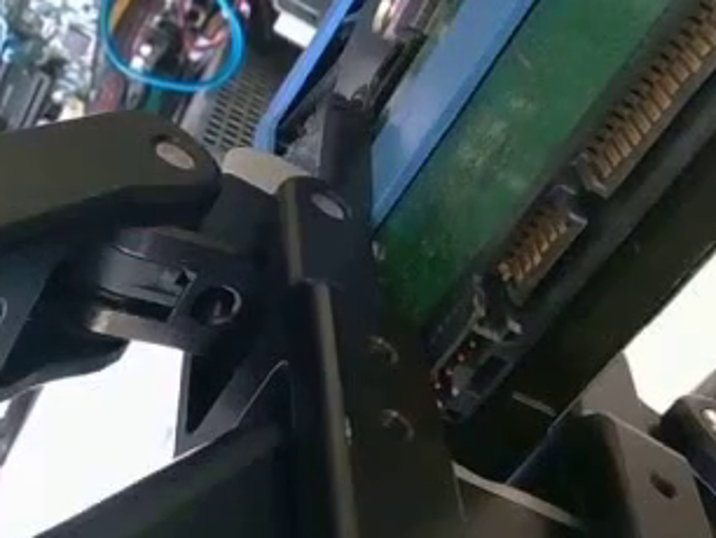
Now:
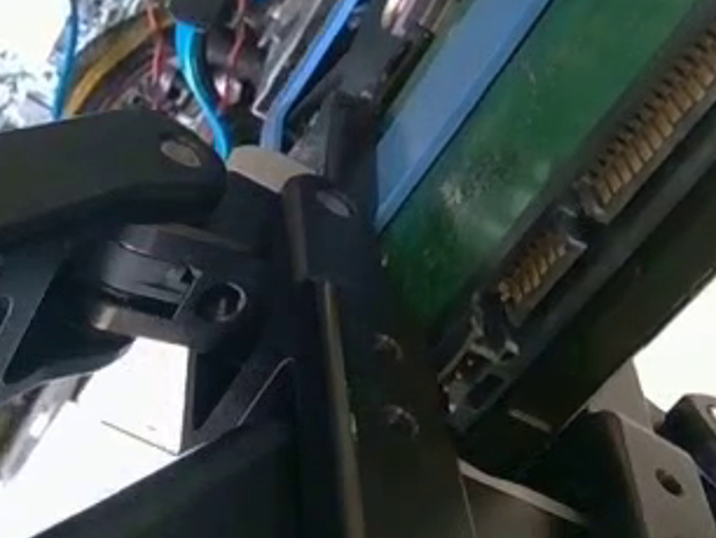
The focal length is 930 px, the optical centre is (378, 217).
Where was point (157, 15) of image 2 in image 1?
out of view
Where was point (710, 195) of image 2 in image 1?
on the gripper
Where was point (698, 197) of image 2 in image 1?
on the gripper
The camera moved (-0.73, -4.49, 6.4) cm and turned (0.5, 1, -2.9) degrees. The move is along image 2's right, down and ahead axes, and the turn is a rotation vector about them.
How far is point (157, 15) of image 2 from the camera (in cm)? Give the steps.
In image 1: out of view, so can't triangulate
Depth by eye: about 30.0 cm
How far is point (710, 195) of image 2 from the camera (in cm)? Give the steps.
In image 1: it moves with the camera, so can't triangulate
Depth by eye: about 9.5 cm
